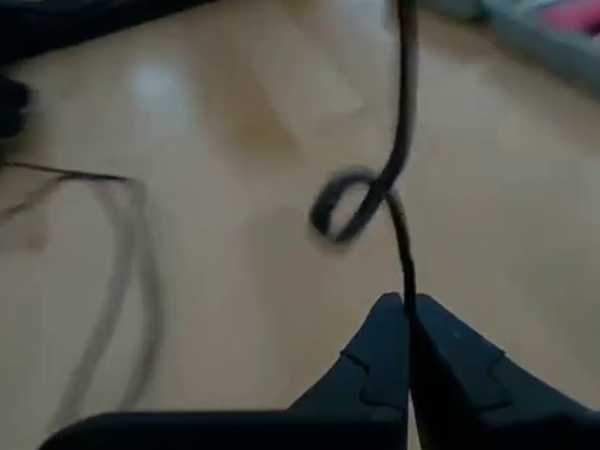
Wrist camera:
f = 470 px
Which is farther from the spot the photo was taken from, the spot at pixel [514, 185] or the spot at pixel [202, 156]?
the spot at pixel [202, 156]
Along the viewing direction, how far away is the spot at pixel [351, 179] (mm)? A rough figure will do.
214 mm
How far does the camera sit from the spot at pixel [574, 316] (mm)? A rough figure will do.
146 mm
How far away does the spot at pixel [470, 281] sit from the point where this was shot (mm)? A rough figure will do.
165 mm
